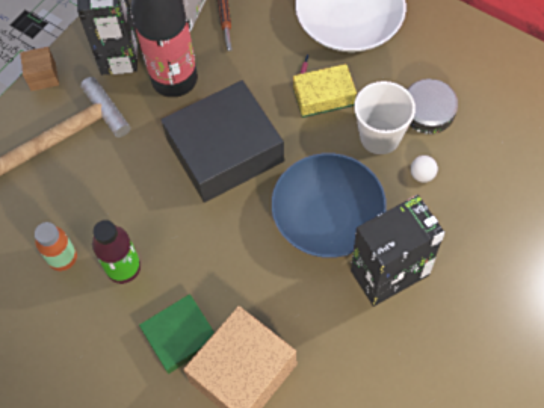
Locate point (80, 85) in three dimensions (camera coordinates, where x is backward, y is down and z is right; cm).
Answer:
(-139.6, -19.2, -30.9)

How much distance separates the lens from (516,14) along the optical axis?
145.8 cm

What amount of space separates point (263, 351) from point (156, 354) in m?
0.155

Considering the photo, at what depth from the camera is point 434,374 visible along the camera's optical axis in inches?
46.23

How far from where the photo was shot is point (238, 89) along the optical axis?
130.5 centimetres

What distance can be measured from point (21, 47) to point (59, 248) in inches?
52.99

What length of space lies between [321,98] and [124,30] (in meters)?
0.317

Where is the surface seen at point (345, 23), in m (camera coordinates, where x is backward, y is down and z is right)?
(-1.428, -0.302, 0.123)

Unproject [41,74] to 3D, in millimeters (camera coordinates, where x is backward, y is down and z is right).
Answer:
(-1363, -204, -363)

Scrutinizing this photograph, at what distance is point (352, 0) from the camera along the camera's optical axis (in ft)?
4.748

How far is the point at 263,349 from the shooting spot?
112.4 cm

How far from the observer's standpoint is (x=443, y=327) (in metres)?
1.202

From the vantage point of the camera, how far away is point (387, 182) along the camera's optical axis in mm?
1302

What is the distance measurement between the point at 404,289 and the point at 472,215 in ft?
0.523

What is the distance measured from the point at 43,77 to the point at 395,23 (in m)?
0.574

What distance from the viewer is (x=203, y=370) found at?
1.115 metres

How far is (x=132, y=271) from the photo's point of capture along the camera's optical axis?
4.019 feet

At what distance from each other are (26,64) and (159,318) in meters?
0.473
